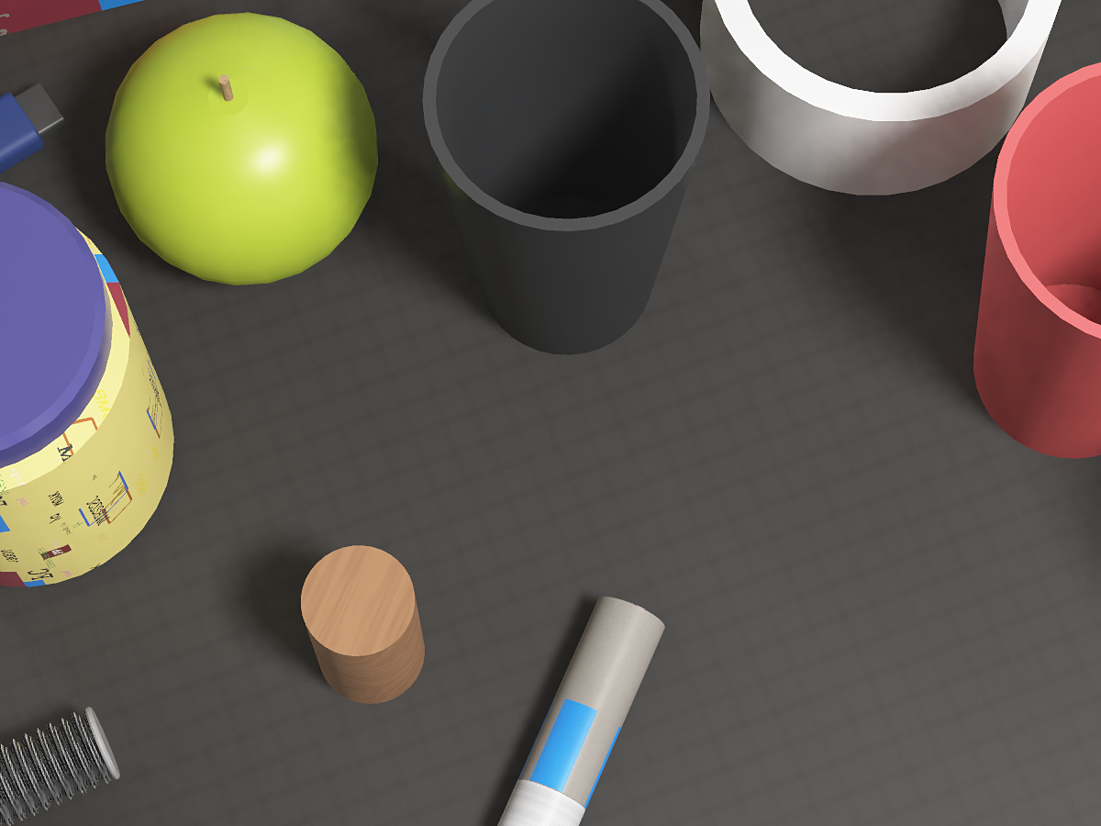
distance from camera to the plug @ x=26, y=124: 771 millimetres
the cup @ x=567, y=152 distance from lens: 748 millimetres
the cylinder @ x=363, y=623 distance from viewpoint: 686 millimetres
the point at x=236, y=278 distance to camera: 736 millimetres
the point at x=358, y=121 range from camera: 730 millimetres
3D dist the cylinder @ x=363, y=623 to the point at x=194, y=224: 111 millimetres
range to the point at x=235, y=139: 712 millimetres
